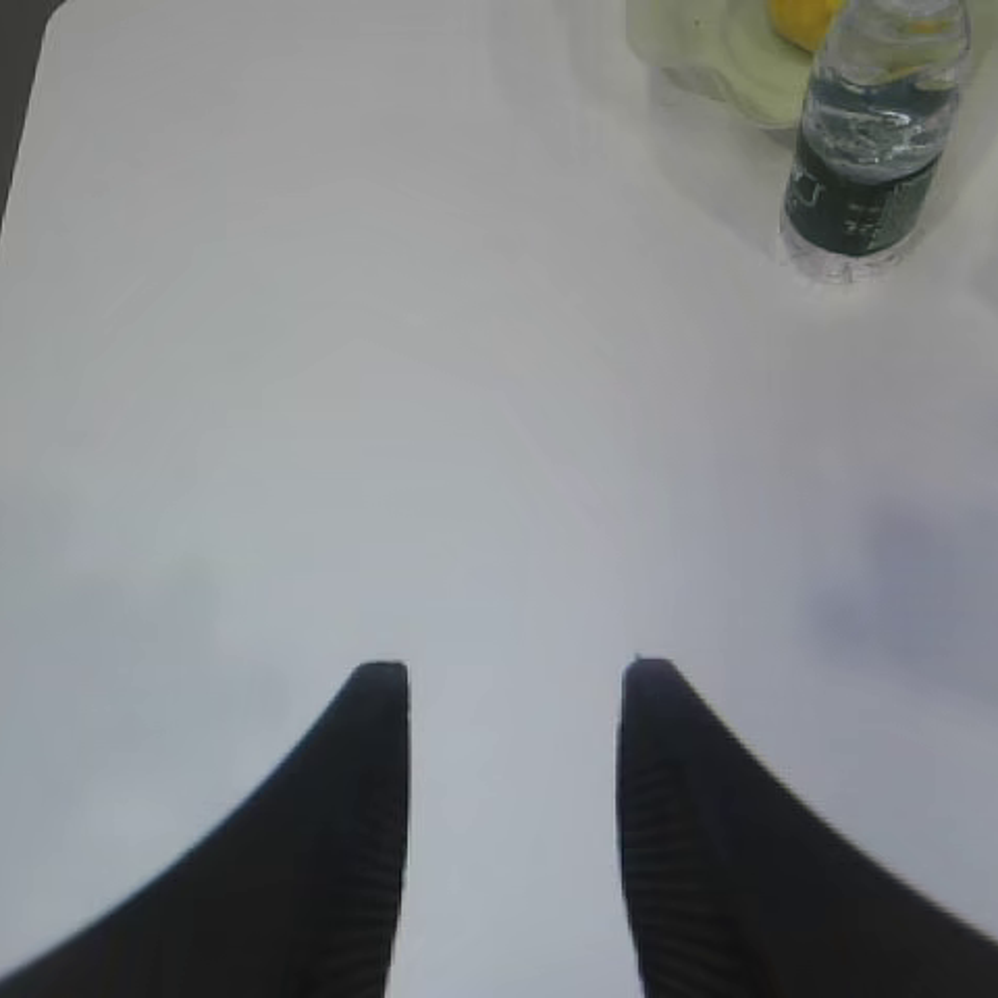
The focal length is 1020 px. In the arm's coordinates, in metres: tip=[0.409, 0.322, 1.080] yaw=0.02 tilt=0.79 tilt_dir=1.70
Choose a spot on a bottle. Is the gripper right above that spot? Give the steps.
Bottle: at (893, 61)
Where the gripper would land: (584, 866)
Offset right in the image ≈ 0.124 m
Offset up in the image ≈ 0.274 m
Image right, in the arm's axes = (cos(yaw), sin(yaw)) = (cos(0.02), sin(0.02)) = (1.000, 0.020)
Image up, in the arm's axes = (-sin(yaw), cos(yaw)) = (-0.020, 1.000)
Move = offset right × image right + offset up × image up = 0.124 × (1.000, 0.020) + 0.274 × (-0.020, 1.000) = (0.119, 0.276) m
Goal = tip + move = (0.409, 0.322) + (0.119, 0.276) = (0.528, 0.598) m
Distance to move = √(0.119² + 0.276²) = 0.301 m
Lined up (within 0.02 m)? 0.301 ≥ 0.02, so no
